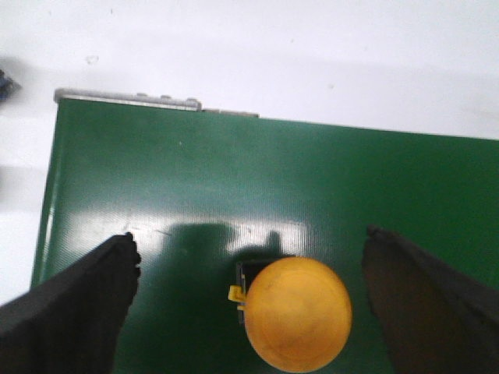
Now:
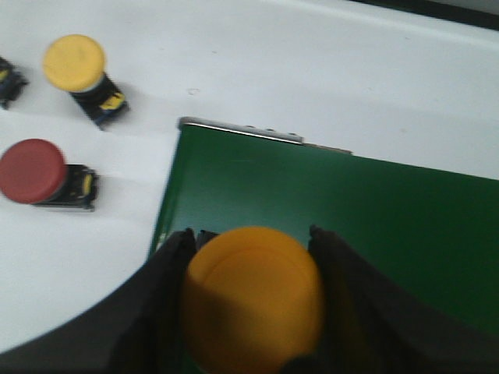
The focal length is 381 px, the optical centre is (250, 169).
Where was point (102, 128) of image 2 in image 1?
out of view
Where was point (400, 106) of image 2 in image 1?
[325, 59]
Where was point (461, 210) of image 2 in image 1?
[378, 167]
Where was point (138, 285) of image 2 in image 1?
on the gripper
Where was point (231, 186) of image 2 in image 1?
[121, 165]
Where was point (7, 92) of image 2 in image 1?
out of view
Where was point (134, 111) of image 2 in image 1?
[27, 89]
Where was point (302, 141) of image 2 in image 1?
[199, 107]
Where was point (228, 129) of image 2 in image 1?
[111, 99]
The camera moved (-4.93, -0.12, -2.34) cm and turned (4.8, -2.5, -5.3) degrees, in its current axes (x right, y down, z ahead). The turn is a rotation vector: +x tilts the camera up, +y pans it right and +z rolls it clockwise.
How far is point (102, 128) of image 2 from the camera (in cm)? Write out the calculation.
In image 1: out of view, so can't triangulate
Estimated depth ≈ 30.5 cm
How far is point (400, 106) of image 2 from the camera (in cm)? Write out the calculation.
In image 1: (325, 59)
Lens distortion: small
With the camera's turn undone = (325, 59) rotated by (-4.8, 2.5, 5.3) degrees = (349, 100)
Shift in x = 349 - 400 = -51 px
Pixels from centre = 349 - 250 = 99 px
Depth = (focal length × move right - pixels from centre × move ahead) / shift = (381 × (-4.93) - 99 × (-2.34)) / (-51) = (-1878.33 - (-231.66)) / (-51) = -1646.67 / (-51) = 32.3 cm
